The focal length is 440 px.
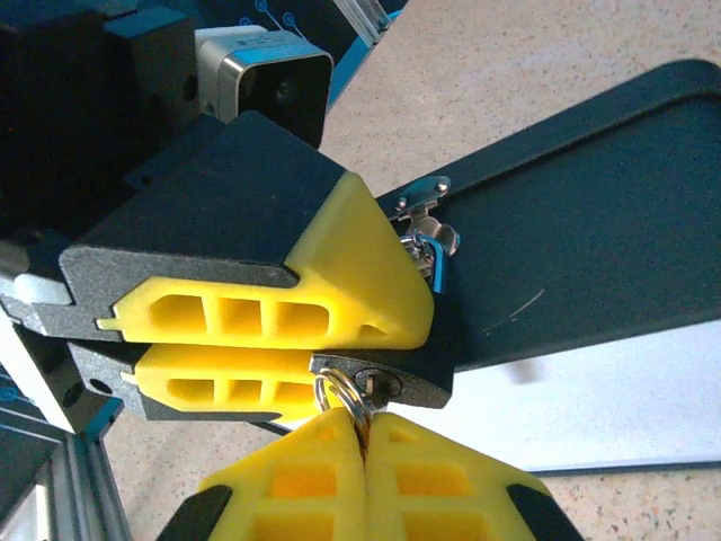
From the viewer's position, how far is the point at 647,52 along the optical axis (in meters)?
0.296

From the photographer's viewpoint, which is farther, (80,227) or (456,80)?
(456,80)

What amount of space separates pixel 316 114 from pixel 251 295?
0.109 meters

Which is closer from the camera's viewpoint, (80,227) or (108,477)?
(80,227)

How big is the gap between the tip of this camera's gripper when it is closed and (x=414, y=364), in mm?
18

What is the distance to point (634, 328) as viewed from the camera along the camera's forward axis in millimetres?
90

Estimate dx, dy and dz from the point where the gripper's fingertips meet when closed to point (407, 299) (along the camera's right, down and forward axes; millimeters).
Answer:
(8, -29, 3)

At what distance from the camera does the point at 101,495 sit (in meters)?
0.434

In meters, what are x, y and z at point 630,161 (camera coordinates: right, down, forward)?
(0.067, -0.029, 0.110)

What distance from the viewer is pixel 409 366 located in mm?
94

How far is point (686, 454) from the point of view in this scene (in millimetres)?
154

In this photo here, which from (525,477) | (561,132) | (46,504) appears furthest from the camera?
(46,504)

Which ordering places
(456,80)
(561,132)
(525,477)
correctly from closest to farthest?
1. (525,477)
2. (561,132)
3. (456,80)

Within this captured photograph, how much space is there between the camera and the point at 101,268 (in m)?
0.071

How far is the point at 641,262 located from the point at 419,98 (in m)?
0.403

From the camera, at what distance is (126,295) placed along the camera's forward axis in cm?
7.6

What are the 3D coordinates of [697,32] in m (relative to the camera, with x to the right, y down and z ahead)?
(0.214, -0.154, 0.278)

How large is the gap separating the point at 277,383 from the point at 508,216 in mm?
78

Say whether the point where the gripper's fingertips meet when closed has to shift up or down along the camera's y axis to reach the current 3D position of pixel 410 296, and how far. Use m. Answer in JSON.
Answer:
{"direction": "up", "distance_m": 0.030}

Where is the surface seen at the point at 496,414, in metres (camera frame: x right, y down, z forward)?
(0.041, 0.042, 0.133)

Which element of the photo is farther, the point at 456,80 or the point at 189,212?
the point at 456,80

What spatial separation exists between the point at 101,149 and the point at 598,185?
117 mm

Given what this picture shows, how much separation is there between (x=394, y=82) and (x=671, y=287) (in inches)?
18.88

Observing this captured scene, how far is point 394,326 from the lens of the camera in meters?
0.090

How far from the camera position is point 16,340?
0.284 feet

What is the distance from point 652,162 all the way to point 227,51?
12.3 cm

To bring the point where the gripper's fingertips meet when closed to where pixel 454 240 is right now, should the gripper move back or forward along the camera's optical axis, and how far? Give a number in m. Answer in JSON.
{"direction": "forward", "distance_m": 0.040}
